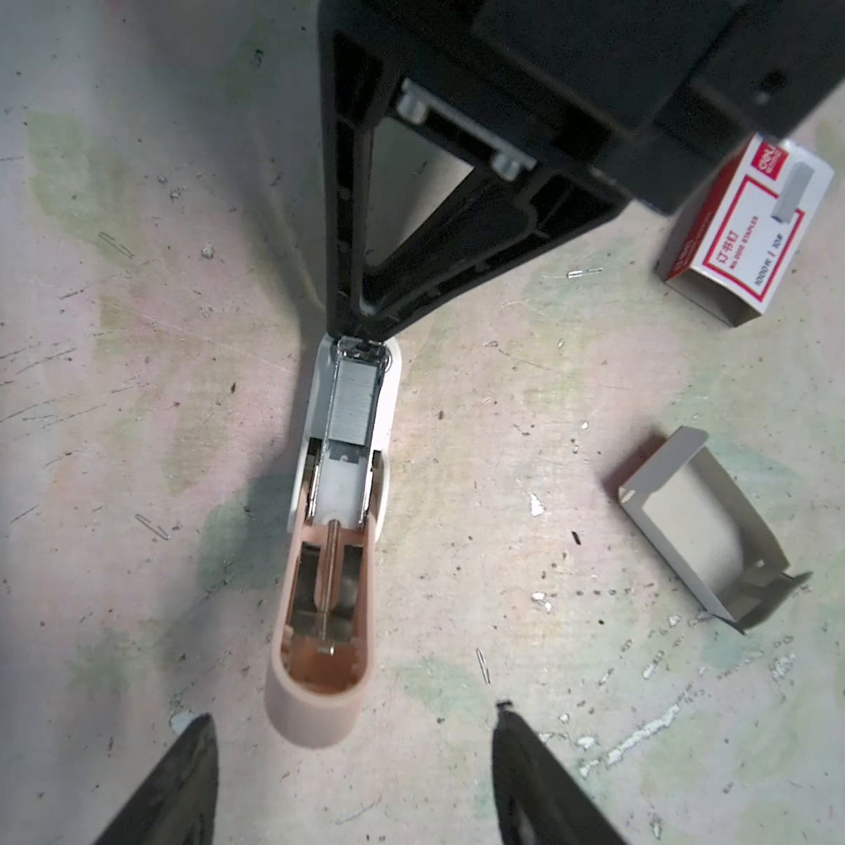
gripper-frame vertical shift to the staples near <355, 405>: up: 3.7 cm
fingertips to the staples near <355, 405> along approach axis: 7.5 cm
